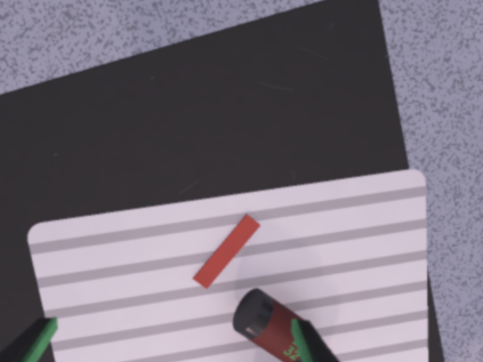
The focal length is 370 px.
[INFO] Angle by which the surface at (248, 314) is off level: 90 deg
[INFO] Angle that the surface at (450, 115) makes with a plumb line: 90 deg
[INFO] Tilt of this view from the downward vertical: 16 deg
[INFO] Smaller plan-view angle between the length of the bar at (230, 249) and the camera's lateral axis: 50 deg
